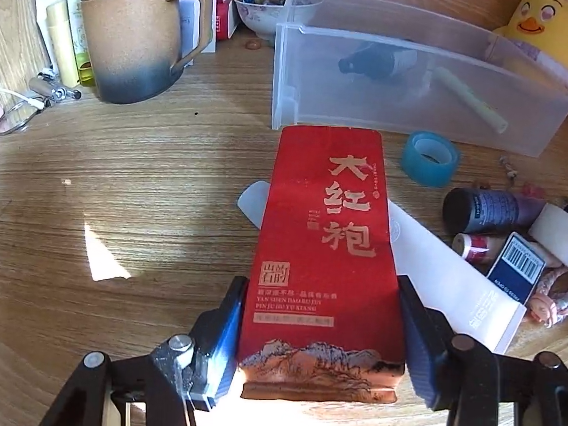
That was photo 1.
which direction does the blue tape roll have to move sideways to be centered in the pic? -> Left
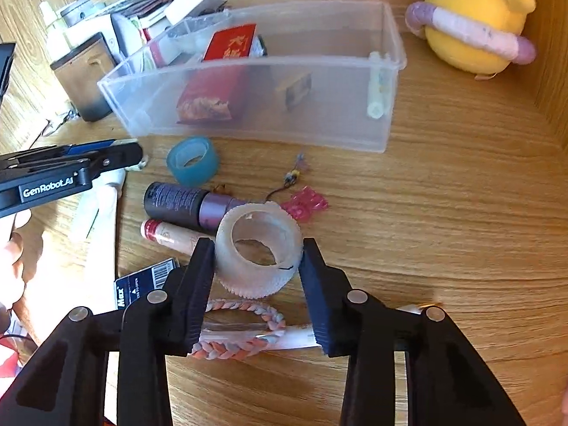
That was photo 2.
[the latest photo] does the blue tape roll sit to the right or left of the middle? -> Left
